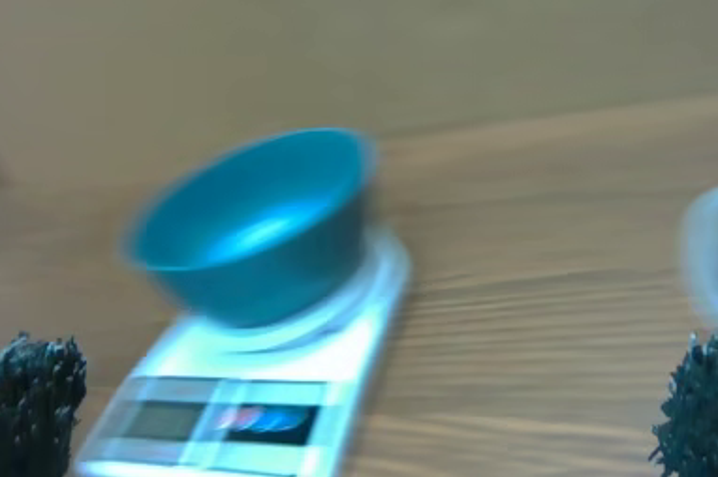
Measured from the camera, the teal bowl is 475 millimetres away.
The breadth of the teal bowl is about 138 millimetres.
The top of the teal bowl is 104 millimetres above the table.
